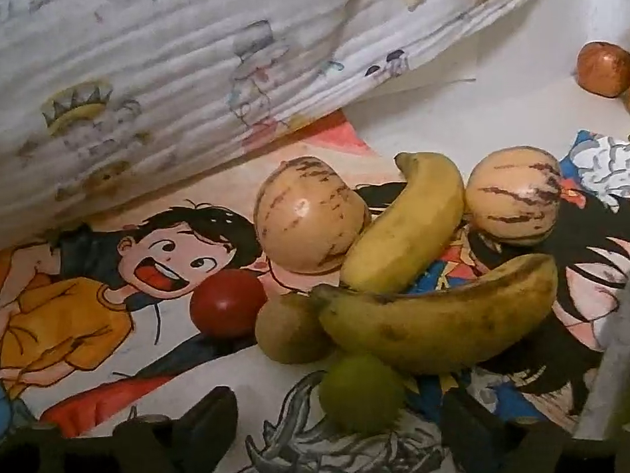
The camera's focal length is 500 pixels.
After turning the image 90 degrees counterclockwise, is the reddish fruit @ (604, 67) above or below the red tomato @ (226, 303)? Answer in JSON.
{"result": "above"}
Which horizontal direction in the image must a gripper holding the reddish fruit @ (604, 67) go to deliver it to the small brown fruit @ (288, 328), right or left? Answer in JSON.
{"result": "left"}
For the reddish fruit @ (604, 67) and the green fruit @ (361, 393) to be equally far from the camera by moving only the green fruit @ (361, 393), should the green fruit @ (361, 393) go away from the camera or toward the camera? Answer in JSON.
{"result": "away from the camera"}
